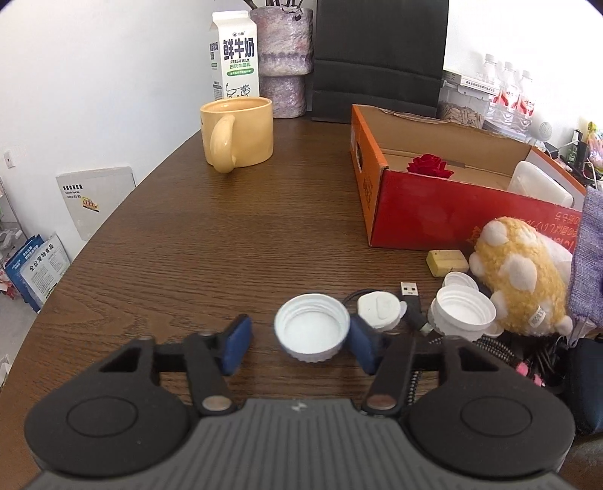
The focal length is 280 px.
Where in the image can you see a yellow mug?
(237,136)

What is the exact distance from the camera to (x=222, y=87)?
16.72 inches

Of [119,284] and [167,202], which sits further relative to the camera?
[167,202]

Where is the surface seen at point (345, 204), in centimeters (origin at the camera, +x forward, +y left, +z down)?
(27.8, -4.6, -4.8)

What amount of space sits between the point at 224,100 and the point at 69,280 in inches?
11.97

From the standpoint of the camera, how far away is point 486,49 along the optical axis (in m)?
0.43

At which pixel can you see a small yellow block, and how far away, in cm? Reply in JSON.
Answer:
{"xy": [446, 261], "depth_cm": 20.0}

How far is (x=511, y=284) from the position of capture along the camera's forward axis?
0.14 meters

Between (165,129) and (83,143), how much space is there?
0.35 m

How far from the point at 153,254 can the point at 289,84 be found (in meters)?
0.44

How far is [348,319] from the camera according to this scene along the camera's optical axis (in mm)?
143

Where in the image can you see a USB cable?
[410,298]

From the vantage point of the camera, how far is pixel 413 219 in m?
0.20

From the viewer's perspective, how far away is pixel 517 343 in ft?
0.46

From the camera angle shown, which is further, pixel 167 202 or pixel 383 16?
pixel 383 16

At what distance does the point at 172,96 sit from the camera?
1.947ft

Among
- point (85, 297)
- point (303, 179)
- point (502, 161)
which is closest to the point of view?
point (85, 297)

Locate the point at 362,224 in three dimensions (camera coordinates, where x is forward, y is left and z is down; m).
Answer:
(0.251, -0.057, -0.025)

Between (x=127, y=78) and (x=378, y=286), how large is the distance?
807 mm

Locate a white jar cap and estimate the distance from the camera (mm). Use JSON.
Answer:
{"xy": [312, 334], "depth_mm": 145}

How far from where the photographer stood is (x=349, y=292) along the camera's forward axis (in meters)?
0.19
